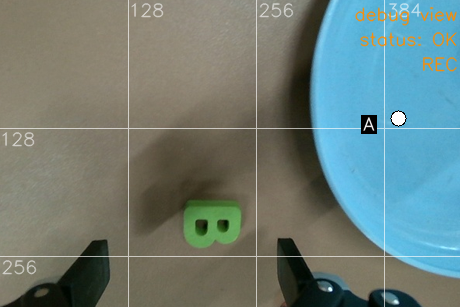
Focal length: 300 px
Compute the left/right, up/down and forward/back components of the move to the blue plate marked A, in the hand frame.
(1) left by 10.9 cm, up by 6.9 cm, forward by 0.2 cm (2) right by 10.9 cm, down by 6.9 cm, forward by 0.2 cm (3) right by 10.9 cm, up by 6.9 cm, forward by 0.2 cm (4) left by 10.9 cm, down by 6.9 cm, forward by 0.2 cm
(3) right by 10.9 cm, up by 6.9 cm, forward by 0.2 cm
